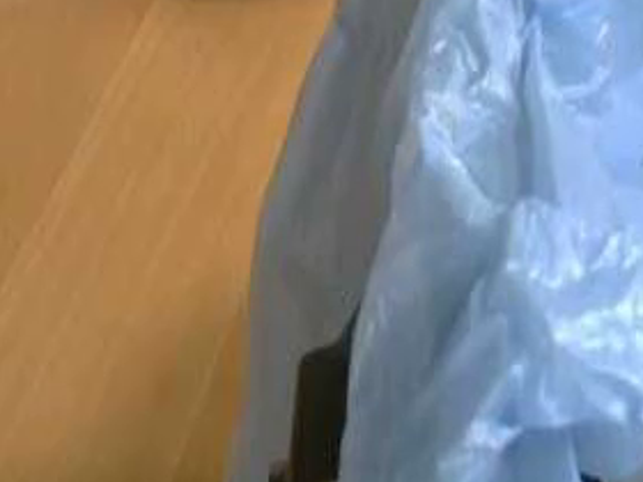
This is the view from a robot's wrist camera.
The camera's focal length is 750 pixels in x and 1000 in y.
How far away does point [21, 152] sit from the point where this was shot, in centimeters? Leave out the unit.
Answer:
54.2
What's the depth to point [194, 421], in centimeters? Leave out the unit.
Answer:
46.8
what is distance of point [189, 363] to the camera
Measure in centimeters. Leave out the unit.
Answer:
48.5
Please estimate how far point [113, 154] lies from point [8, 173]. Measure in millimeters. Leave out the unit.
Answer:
72
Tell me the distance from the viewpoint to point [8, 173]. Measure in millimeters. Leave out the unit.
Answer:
533
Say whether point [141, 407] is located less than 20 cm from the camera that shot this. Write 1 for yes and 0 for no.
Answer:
0
